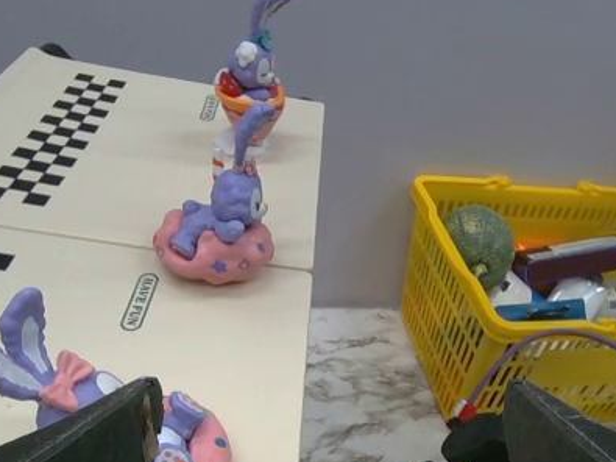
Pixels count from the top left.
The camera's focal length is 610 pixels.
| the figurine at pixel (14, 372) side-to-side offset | 10.4 cm left |
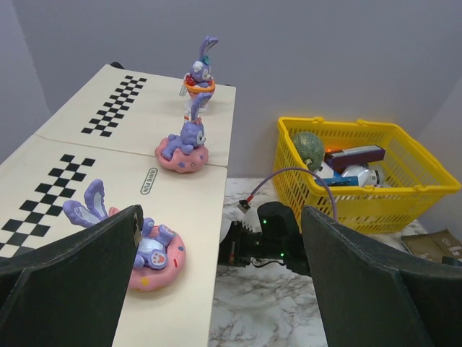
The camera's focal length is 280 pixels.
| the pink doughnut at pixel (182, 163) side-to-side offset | 5.2 cm left |
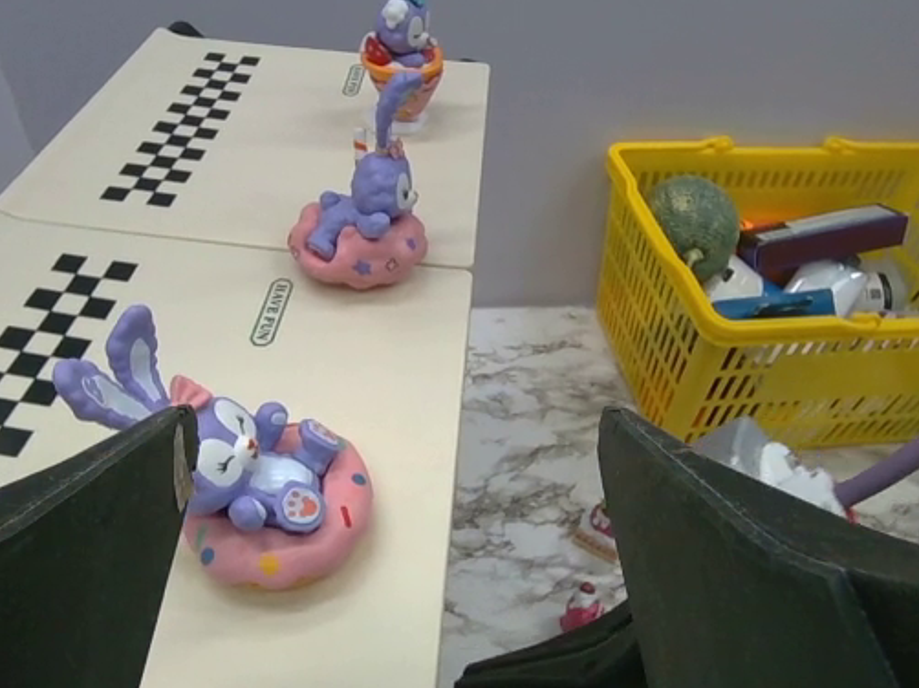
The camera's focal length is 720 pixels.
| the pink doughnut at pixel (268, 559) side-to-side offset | 4.2 cm left |
